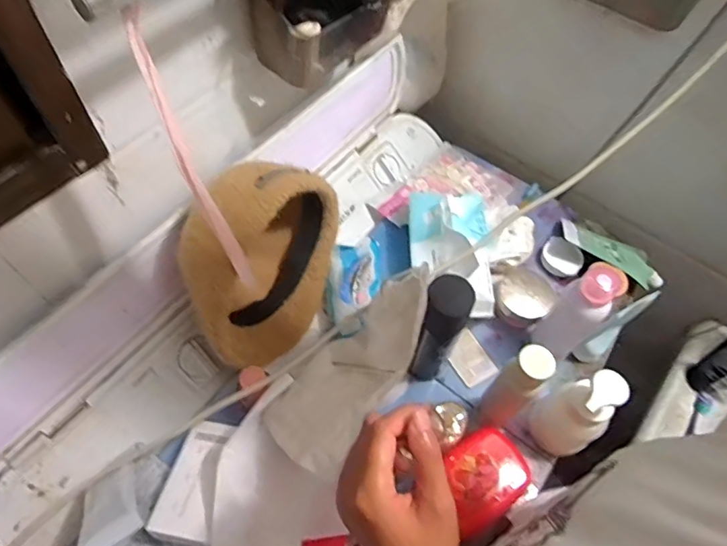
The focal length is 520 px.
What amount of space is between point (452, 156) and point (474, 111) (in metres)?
0.121

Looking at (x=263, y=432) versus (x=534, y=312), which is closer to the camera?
(x=263, y=432)

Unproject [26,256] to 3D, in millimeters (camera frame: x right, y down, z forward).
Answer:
(-339, -16, 517)

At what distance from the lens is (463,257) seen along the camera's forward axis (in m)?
0.667

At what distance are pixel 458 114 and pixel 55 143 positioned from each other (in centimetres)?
68.1

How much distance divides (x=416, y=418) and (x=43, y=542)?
0.499m

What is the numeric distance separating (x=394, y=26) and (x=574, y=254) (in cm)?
41.3

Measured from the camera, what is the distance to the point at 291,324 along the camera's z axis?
2.289 feet

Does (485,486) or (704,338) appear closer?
(485,486)

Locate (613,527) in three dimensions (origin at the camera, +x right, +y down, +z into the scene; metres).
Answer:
(0.131, 0.133, 0.277)

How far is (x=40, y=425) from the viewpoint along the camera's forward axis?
0.572m

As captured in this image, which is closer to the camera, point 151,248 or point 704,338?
point 151,248

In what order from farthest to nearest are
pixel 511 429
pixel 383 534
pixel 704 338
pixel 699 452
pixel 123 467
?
1. pixel 704 338
2. pixel 511 429
3. pixel 123 467
4. pixel 383 534
5. pixel 699 452

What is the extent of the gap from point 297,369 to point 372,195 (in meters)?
0.347

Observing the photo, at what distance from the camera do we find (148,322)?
2.065ft

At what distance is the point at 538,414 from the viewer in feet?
2.074

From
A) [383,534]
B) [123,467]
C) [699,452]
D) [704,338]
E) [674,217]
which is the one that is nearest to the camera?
[699,452]

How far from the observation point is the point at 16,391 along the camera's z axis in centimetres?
56.5

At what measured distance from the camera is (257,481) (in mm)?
551

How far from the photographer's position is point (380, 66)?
816mm

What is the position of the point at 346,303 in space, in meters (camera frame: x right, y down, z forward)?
(-0.022, 0.040, 0.678)

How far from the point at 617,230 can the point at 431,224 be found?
39.6 cm

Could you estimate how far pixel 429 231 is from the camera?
707 mm
